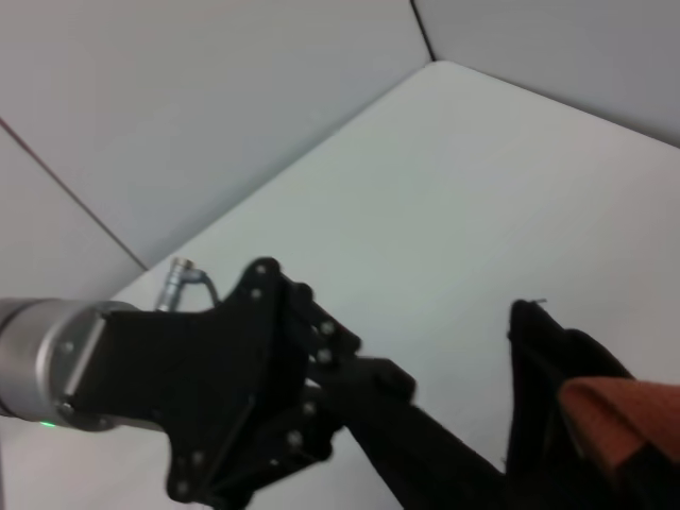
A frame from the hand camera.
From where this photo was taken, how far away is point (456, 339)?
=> Looks like 18.4 inches.
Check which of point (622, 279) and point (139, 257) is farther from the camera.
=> That would be point (139, 257).
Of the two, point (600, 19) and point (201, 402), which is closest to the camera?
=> Going with point (201, 402).
